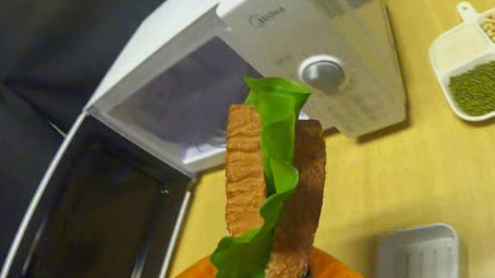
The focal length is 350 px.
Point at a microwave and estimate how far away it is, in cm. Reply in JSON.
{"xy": [275, 13], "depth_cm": 29.0}
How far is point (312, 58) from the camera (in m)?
0.329
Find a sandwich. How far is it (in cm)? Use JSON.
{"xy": [275, 147], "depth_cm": 12.0}
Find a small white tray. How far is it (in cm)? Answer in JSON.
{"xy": [489, 51], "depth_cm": 34.5}
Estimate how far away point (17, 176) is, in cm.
86.6
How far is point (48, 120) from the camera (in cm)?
86.9
